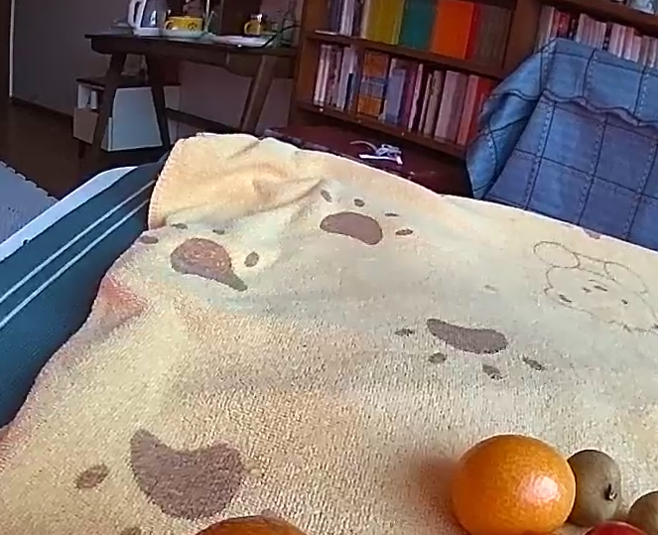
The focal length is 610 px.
The distance from the camera to pixel x=130, y=115 comes out to 2.984 m.
The depth of pixel x=349, y=174 is 0.474 m.
For pixel x=218, y=219 versus pixel x=633, y=431, the deeper object is pixel x=218, y=219.
Ranking pixel x=480, y=35 and pixel x=235, y=151 by depth, the farther comes out as pixel x=480, y=35.
The distance from the camera to pixel x=500, y=309 is 0.345 m.
The real-world distance between pixel x=218, y=219 and pixel x=480, y=35 is approximately 1.537 m.
